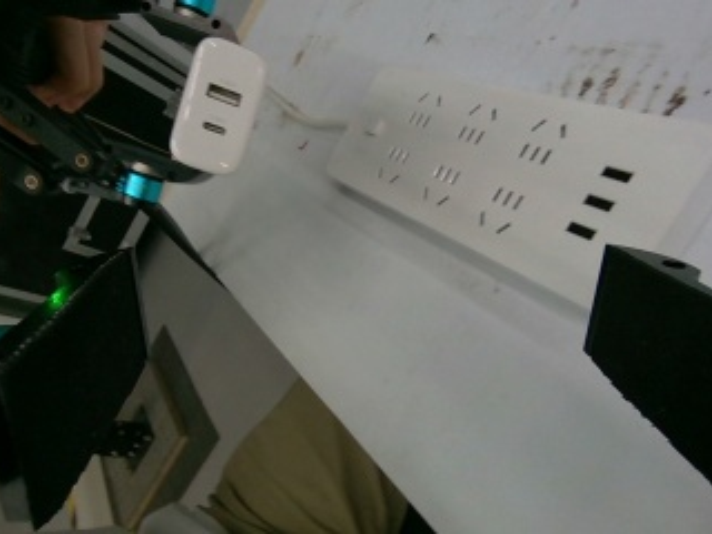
<question>Checking: how far is pixel (523, 172) from my camera right now? [centimeters]</question>
<answer>24.5 cm</answer>
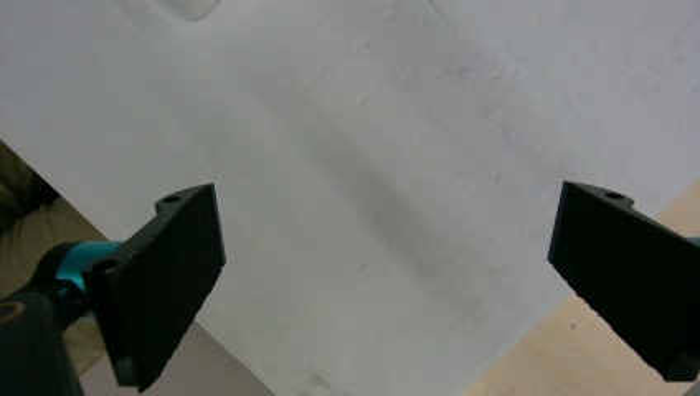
<question>Checking: how far is pixel (340, 48) from my camera right now? [centimeters]</question>
<answer>20.7 cm</answer>
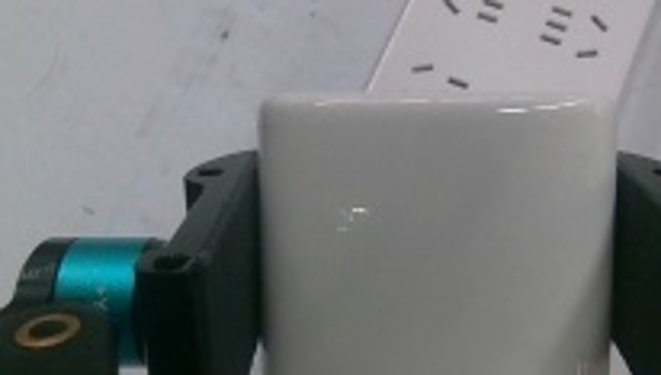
<question>Checking: how far is pixel (52, 88) from my camera right now? [centimeters]</question>
<answer>31.1 cm</answer>
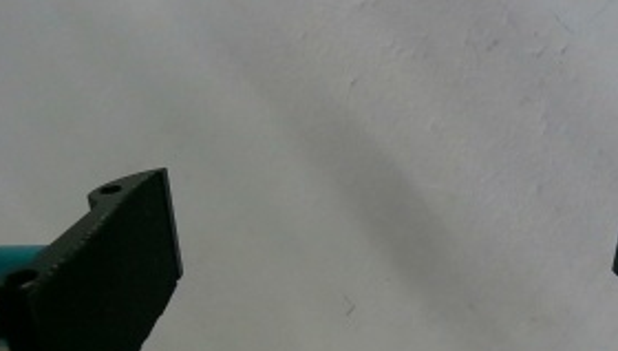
<question>Checking: how far is pixel (592, 239) from my camera right now? [centimeters]</question>
<answer>19.6 cm</answer>
